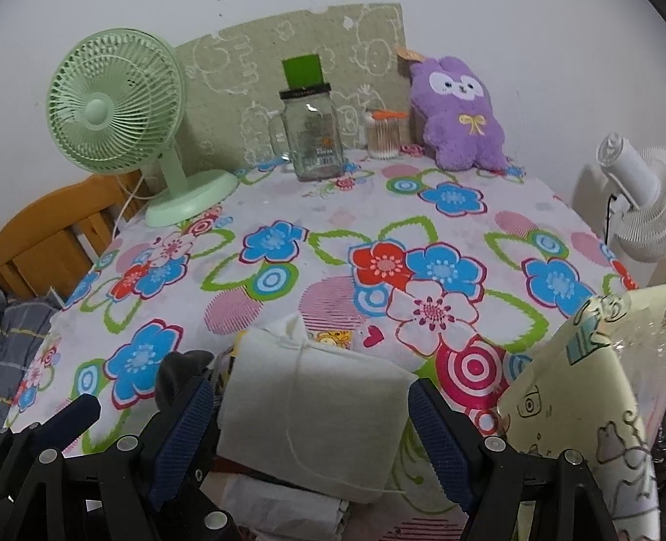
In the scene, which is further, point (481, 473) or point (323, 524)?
point (323, 524)

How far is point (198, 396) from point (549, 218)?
0.385 m

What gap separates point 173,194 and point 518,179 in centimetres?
54.1

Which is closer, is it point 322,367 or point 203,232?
point 322,367

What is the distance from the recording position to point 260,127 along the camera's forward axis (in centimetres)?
50.4

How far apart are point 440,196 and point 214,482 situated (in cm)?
36.0

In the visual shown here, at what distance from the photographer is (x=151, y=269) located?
1.047 ft

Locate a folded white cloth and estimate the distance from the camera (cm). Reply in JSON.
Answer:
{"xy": [313, 408], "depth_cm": 12.3}

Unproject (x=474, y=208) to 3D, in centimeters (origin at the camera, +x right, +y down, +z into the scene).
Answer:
(16.2, -7.4, 31.6)

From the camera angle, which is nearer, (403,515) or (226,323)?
(403,515)

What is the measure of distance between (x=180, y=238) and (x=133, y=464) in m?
0.357

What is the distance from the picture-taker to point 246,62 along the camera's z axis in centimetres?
42.3

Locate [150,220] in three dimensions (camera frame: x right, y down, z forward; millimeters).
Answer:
(-292, -89, 422)

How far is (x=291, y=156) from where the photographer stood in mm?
414

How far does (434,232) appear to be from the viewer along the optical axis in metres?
0.288

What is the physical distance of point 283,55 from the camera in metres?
0.421

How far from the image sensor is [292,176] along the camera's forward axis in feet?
1.521

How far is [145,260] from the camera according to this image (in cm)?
34.2

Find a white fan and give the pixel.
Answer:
(646, 198)

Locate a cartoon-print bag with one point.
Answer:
(607, 408)

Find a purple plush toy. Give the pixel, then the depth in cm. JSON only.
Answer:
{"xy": [460, 114], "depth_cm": 37.3}
